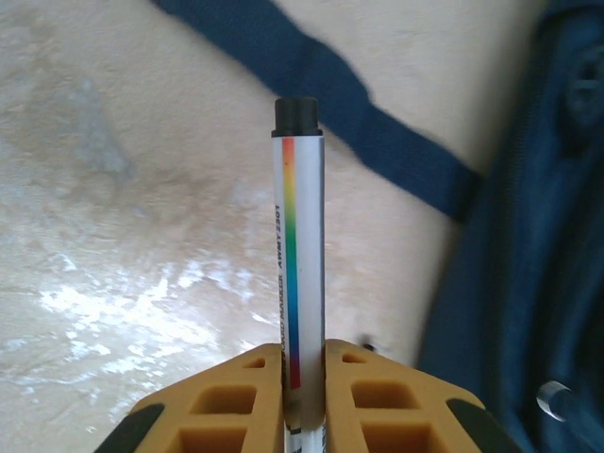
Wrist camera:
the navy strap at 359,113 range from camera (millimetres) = 147
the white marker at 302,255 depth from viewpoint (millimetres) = 73
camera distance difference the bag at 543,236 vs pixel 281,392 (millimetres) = 72
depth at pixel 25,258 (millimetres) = 123
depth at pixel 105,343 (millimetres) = 138
